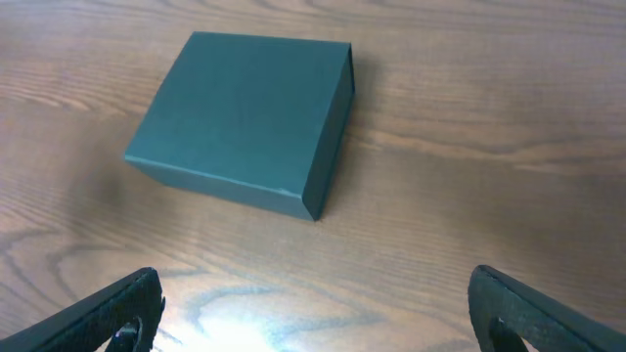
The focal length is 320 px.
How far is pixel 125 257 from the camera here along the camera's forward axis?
0.382m

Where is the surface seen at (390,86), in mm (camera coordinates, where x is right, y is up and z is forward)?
(103, 112, 405)

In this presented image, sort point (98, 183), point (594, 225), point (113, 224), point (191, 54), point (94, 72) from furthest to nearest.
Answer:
1. point (94, 72)
2. point (98, 183)
3. point (113, 224)
4. point (191, 54)
5. point (594, 225)

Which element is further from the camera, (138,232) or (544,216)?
(138,232)

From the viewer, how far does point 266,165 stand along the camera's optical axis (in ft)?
0.946

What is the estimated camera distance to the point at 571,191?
12.50 inches

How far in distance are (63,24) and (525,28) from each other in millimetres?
770

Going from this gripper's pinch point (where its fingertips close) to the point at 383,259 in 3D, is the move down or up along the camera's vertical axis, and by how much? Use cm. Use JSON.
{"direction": "down", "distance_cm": 5.3}

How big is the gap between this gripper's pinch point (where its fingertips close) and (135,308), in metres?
0.048

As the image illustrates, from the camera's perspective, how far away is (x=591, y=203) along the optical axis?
30.9 centimetres

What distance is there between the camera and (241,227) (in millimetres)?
369

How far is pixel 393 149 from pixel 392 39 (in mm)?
168

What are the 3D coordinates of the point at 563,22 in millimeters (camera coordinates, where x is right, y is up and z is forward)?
(318, 190, 394)

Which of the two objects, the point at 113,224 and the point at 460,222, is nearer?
the point at 460,222

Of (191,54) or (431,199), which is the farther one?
(191,54)

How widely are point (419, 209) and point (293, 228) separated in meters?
0.138

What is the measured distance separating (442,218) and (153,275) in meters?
0.301

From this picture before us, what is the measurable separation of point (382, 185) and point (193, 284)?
24.0cm

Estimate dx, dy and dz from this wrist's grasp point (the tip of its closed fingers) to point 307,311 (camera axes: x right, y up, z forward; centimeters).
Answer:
(-0.2, -10.4, 22.6)

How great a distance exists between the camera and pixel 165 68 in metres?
0.493

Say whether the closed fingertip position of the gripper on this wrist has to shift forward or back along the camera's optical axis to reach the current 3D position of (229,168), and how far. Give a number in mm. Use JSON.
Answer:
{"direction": "forward", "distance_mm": 200}

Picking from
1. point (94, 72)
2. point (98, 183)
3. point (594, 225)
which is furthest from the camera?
point (94, 72)

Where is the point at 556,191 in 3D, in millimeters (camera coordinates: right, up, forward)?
(251, -17, 320)

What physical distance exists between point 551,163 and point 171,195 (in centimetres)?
43.8

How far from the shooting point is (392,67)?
0.416 m

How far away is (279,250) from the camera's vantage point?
35.0 centimetres

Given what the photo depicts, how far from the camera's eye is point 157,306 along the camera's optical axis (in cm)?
9.7
